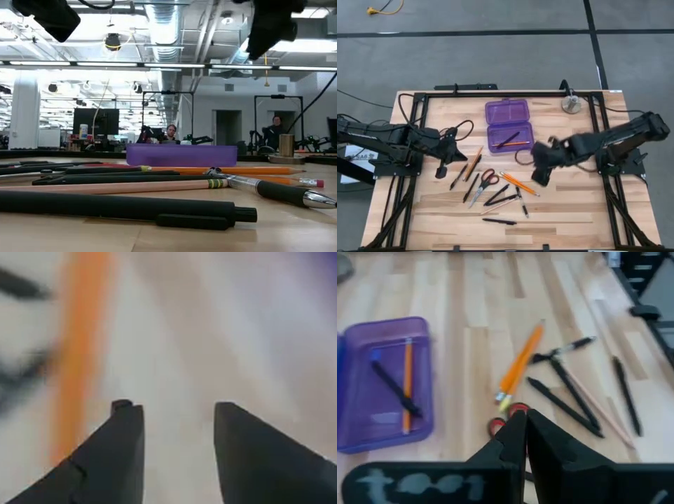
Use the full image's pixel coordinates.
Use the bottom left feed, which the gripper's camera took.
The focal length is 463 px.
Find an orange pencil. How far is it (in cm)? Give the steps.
Position in the image: (84, 337)
Edge pixels: (60, 346), (101, 349)
Span in the image = sqrt((101 - 60)**2 + (349 - 346)**2) = 41 px
Real span ~ 2.5 cm
Depth = focal length * real span / span in the image = 463 * 2.5 / 41 = 28.2 cm
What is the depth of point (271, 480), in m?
0.072
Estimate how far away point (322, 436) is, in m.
0.258
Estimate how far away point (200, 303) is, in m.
0.276
